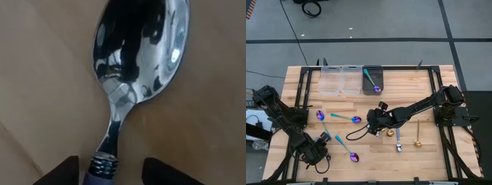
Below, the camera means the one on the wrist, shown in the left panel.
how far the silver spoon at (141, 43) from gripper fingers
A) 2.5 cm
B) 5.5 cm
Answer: B
